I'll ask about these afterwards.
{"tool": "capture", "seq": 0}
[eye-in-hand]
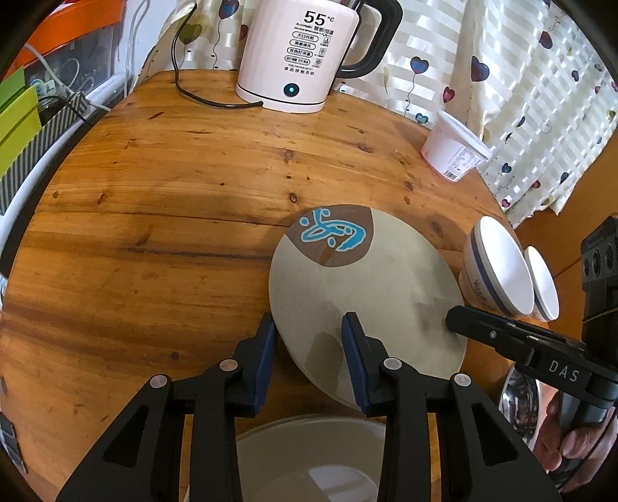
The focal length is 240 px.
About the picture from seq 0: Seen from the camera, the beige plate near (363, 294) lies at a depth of 6.0 in.
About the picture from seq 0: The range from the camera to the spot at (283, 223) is 7.4 in.
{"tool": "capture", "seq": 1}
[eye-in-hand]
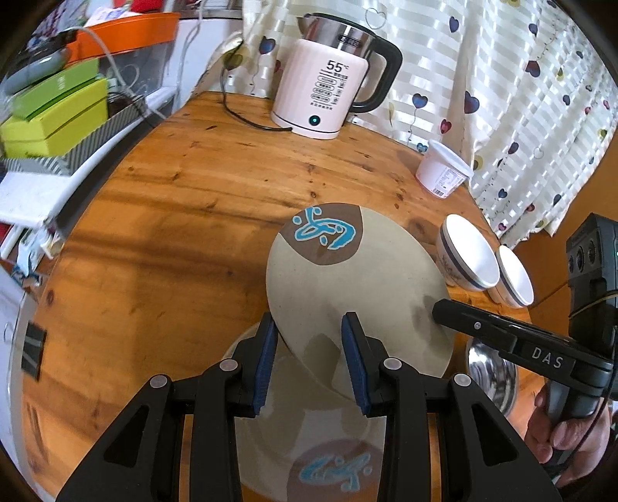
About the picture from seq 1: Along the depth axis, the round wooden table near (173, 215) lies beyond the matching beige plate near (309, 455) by 3.7 in.
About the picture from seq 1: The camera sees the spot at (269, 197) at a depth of 10.7 in.
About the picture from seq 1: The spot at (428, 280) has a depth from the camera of 6.9 in.
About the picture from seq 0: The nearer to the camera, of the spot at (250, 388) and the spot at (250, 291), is the spot at (250, 388).
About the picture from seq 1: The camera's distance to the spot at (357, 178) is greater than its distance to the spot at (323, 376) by 9.8 in.
